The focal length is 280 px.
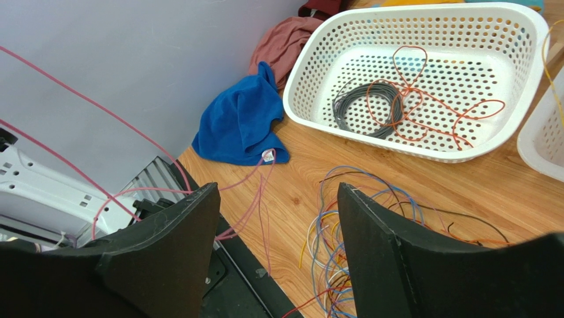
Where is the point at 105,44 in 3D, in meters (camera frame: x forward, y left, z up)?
(0.561, 0.345, 0.225)

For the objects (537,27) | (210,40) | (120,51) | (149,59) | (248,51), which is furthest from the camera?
(248,51)

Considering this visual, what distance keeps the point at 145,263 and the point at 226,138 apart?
599 mm

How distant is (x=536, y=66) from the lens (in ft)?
1.097

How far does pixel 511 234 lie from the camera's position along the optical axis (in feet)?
1.133

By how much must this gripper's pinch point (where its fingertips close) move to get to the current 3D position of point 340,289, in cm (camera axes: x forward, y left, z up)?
(24.3, -8.7, -16.4)

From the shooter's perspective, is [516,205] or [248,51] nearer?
[516,205]

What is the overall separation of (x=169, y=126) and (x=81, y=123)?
0.619 ft

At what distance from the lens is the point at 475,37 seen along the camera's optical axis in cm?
43.7

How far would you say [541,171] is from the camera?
28.8cm

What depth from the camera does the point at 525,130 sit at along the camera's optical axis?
30.6 cm

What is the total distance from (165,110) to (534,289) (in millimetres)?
744

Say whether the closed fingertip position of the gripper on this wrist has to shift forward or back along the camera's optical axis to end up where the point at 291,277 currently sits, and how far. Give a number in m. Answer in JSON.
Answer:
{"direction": "forward", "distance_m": 0.282}

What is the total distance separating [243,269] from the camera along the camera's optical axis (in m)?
0.479

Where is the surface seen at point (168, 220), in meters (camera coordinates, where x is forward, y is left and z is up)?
(0.095, 0.037, -0.021)

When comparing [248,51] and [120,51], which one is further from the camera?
[248,51]

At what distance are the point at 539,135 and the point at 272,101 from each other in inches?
17.81

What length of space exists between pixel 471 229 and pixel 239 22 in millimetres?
653

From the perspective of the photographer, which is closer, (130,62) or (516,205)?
(516,205)

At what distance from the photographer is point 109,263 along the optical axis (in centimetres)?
5.5

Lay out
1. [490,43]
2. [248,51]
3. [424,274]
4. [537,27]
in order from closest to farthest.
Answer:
[424,274] < [537,27] < [490,43] < [248,51]

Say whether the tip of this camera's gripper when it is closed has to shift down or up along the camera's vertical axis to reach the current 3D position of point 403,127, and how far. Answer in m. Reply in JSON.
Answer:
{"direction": "up", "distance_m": 0.068}

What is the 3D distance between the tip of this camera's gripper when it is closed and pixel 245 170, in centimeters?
44.9

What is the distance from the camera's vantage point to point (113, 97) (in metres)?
0.616

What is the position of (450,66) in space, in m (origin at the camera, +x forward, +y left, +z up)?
(0.472, -0.289, 0.153)

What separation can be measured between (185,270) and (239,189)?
1.568 ft

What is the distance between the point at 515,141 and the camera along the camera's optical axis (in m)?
0.398
